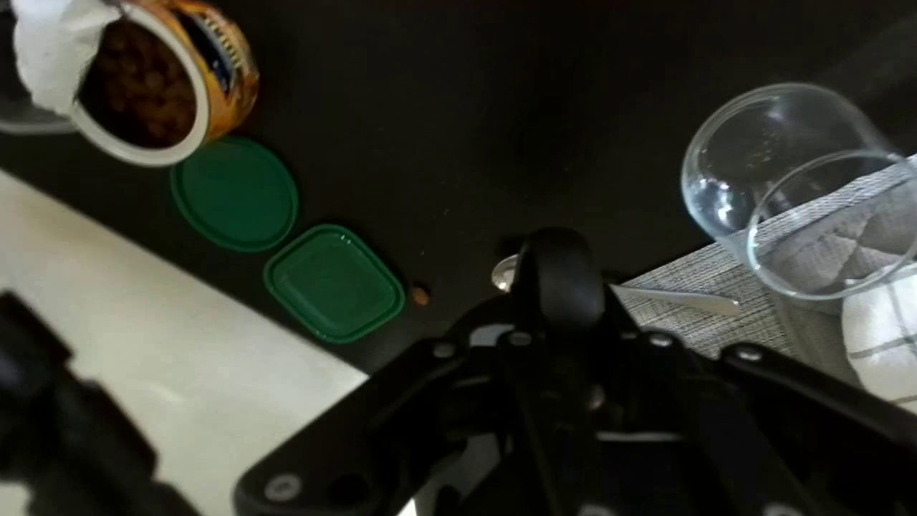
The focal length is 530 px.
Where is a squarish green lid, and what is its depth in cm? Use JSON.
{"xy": [334, 284], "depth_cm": 39.5}
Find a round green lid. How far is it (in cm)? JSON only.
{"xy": [237, 197], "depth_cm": 36.8}
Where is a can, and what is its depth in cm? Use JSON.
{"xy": [233, 94], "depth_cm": 29.4}
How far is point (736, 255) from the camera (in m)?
0.324
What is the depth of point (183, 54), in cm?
26.1
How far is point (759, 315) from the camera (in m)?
0.369
